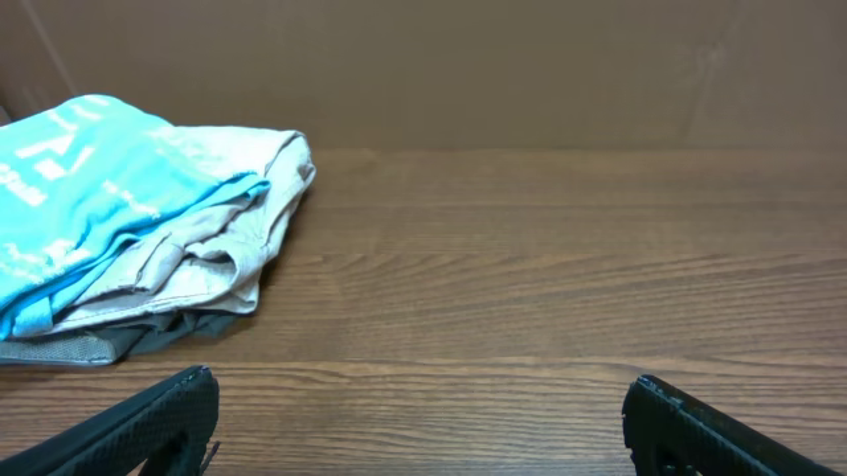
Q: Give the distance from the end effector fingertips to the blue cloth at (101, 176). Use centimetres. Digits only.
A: 34.9
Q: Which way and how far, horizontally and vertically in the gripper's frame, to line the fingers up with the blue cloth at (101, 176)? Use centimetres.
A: 24.8 to the left / 2.8 down
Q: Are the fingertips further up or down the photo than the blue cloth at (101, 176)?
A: down
